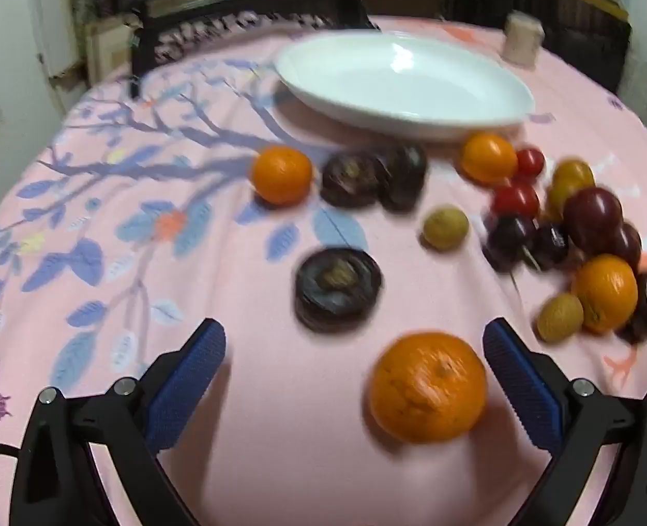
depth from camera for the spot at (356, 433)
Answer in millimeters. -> ~116 millimeters
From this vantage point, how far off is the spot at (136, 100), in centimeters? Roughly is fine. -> ~32 centimeters
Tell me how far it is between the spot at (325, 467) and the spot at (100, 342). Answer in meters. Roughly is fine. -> ~0.13 meters
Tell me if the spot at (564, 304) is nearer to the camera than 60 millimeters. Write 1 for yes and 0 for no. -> 0
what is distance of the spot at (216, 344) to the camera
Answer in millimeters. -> ~111 millimeters
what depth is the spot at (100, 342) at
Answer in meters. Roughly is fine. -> ~0.14 meters
